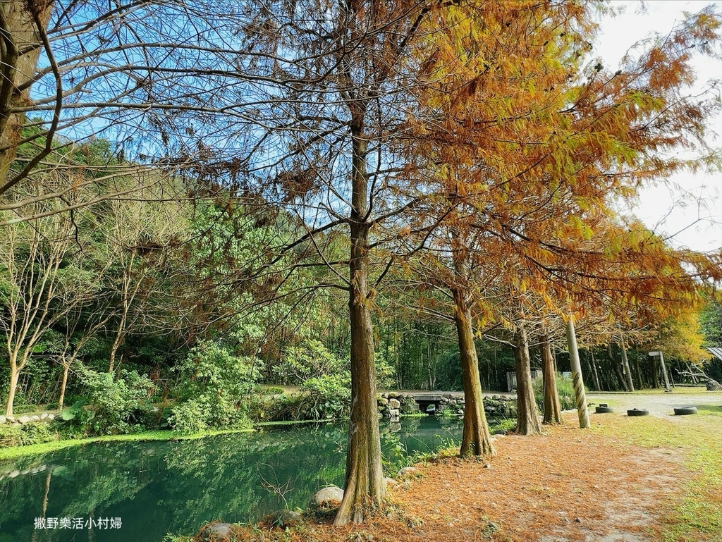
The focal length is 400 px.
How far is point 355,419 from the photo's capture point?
145 inches

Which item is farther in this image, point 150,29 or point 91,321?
point 91,321

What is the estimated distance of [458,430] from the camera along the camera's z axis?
36.3 feet

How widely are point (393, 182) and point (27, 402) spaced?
13895 mm

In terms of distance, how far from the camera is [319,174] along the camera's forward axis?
297 centimetres

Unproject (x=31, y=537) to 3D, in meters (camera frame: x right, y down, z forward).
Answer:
(-3.94, 3.19, 4.74)

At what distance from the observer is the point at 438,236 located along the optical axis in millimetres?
3199

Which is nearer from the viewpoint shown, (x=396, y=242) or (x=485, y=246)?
(x=485, y=246)

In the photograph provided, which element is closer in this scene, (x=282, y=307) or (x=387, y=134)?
(x=387, y=134)

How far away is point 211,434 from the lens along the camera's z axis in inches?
434

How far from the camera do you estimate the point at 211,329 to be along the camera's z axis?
4043 mm

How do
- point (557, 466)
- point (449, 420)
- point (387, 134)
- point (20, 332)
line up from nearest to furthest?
point (387, 134), point (557, 466), point (20, 332), point (449, 420)

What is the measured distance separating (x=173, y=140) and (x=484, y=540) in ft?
12.2

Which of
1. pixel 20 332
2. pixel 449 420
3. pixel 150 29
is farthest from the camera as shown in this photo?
pixel 449 420

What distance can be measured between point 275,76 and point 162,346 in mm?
15465

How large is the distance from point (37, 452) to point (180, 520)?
19.6 ft

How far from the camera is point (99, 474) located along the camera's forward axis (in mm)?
7613

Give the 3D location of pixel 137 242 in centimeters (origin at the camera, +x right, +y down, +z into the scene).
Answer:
(-183, -24, 325)

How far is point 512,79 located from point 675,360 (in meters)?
22.3

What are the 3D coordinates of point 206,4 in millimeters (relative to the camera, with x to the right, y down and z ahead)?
(-817, -1406, 2094)

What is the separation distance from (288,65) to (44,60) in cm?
141

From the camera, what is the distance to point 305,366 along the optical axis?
13.0 metres

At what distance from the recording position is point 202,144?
280 centimetres
